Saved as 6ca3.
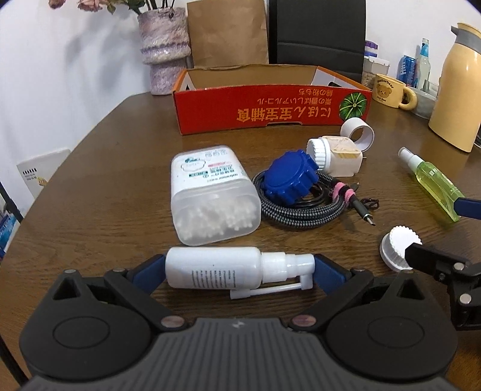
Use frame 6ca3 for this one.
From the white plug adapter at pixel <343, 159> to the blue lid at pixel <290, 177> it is 8 centimeters.
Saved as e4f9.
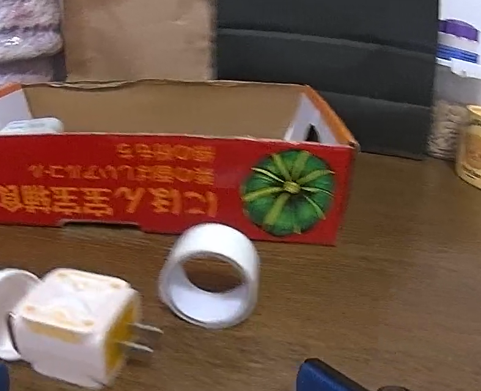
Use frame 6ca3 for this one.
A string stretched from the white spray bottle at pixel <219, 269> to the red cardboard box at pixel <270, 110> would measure 26 centimeters.
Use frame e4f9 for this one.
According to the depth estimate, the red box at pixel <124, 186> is 29 centimeters from the camera.
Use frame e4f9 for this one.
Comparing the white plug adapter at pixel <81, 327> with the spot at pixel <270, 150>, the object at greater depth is the spot at pixel <270, 150>.
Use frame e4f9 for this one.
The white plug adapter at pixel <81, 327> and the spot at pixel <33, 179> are 16 centimeters apart.
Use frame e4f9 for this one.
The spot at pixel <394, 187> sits 42 centimeters from the camera.
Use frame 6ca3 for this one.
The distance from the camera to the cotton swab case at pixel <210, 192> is 16 centimeters.
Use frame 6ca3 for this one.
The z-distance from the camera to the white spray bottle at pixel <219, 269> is 13 centimeters.
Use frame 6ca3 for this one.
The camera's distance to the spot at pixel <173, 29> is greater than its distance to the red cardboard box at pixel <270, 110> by 9 centimeters.
